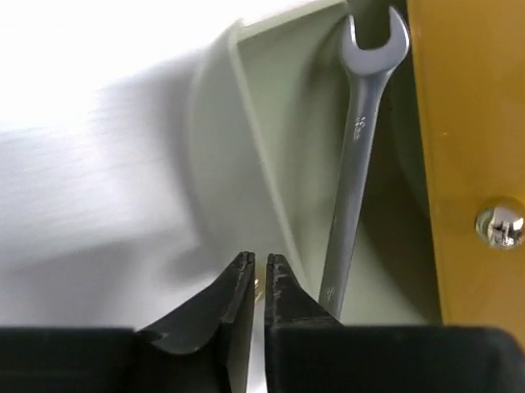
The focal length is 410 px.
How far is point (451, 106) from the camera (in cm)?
18.3
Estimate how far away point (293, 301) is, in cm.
9.7
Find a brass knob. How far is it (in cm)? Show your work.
Pixel: (503, 224)
Edges: (486, 206), (522, 242)
Size in the image = √((522 − 486)² + (242 − 206)²) = 51 px
True size ≈ 2.2 cm
Depth = focal length × true size / size in the image = 410 × 2.2 / 51 = 17.7 cm
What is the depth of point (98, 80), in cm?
19.0
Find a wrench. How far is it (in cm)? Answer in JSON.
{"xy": [368, 68], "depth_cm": 17.7}
